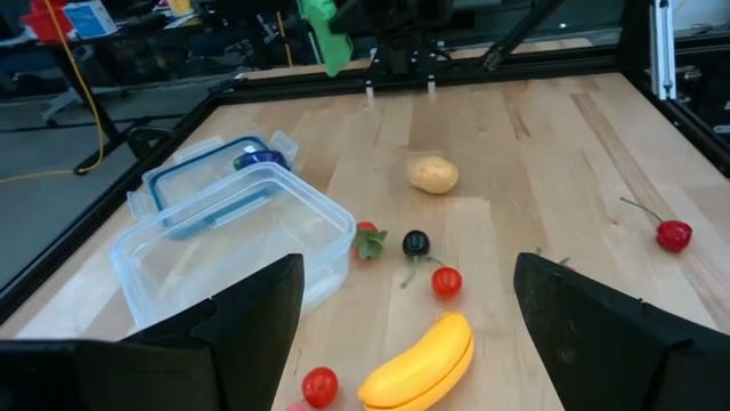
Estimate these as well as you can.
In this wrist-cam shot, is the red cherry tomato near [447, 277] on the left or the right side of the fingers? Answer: Right.
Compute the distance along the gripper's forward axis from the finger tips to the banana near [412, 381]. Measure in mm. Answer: 84 millimetres.
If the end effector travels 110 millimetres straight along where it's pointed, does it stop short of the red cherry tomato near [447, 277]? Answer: Yes.
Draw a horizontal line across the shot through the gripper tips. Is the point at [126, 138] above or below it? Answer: Above.
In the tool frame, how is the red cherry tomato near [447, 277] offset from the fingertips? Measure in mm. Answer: Right: 54 millimetres / down: 100 millimetres / forward: 168 millimetres.
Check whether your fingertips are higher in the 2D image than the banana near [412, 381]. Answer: Yes.
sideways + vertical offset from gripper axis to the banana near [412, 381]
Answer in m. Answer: Right: 0.017 metres / down: 0.125 metres.
